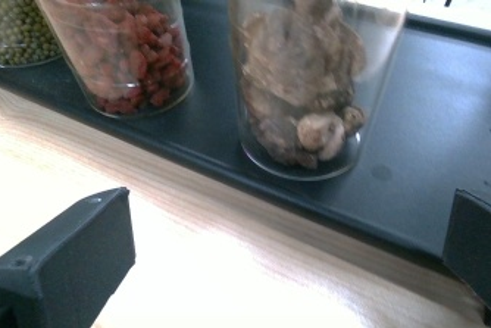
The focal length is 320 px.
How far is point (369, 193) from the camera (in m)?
0.141
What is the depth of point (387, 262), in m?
0.133
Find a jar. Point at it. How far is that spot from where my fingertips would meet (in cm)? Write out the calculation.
Where the fingertips would meet: at (286, 194), depth: about 11.2 cm
Jar: at (315, 46), depth: about 10.7 cm
Forward = object depth - fingertip depth = 10.7 - 11.2 = -0.5 cm
Right of the fingertips: about 0.9 cm
Down from the fingertips: about -5.0 cm
Distance = sqrt(forward^2 + right^2 + down^2) = sqrt((-0.5)^2 + 0.9^2 + (-5.0)^2) = 5.1 cm
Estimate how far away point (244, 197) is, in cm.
15.5
